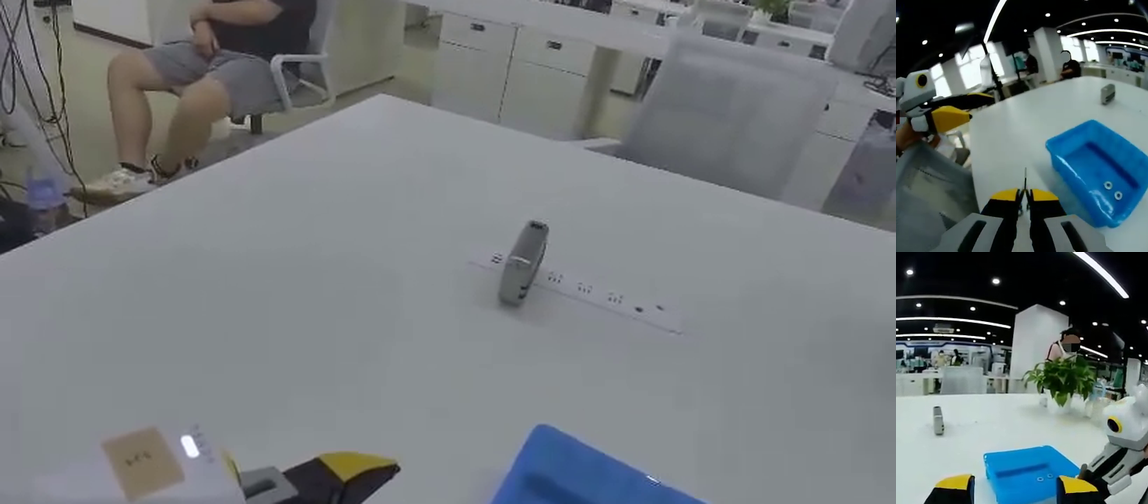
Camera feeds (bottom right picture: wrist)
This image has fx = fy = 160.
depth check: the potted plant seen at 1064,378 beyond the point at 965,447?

Yes

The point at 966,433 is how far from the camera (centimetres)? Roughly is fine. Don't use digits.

Forty-eight centimetres

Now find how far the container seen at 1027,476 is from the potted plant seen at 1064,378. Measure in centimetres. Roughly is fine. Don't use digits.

Fifty centimetres

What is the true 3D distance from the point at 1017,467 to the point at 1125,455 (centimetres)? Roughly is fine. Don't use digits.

Twenty-four centimetres

